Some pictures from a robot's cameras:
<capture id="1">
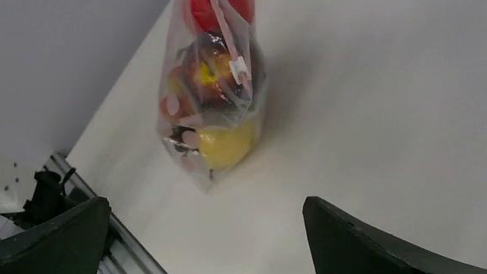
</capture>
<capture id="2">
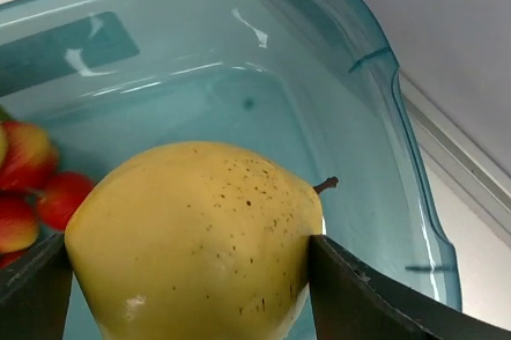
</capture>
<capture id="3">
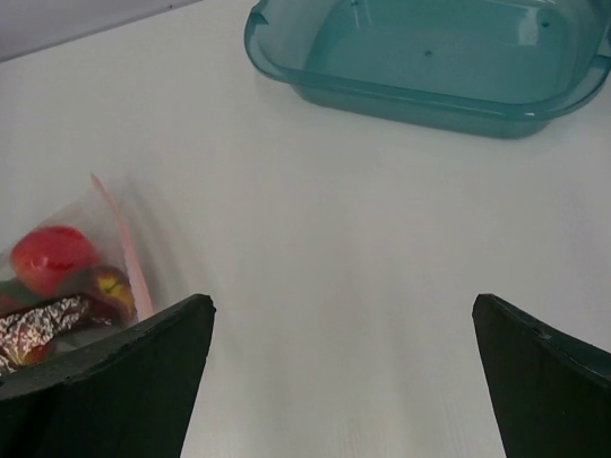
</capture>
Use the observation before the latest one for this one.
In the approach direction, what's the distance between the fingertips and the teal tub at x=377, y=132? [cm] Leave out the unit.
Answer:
7.4
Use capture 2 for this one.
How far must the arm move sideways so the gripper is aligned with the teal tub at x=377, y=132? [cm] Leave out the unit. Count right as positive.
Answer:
8.6
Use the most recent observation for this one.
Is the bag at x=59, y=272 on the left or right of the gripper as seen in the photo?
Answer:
left
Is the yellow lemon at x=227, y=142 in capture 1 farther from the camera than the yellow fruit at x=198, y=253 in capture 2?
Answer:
Yes.
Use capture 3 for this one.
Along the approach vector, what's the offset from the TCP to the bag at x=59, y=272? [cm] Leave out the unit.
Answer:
18.2
